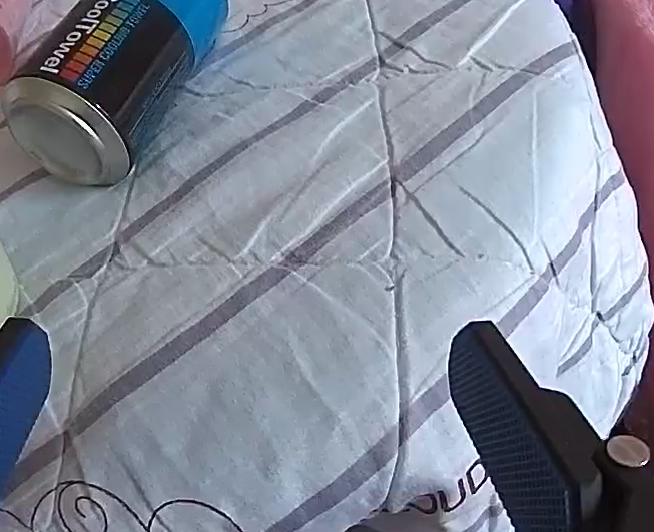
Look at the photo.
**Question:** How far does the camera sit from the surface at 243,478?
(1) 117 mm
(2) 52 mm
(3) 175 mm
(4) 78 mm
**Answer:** (3)

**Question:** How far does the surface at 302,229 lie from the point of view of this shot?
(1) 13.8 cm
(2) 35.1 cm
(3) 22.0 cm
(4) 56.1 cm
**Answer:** (3)

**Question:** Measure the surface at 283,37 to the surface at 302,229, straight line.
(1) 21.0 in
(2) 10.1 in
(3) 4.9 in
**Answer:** (3)

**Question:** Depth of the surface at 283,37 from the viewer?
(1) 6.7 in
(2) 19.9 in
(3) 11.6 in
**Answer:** (3)

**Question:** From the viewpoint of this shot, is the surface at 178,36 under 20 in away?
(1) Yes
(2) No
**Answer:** (1)

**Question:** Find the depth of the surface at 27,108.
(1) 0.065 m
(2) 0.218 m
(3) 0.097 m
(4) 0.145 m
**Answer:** (2)

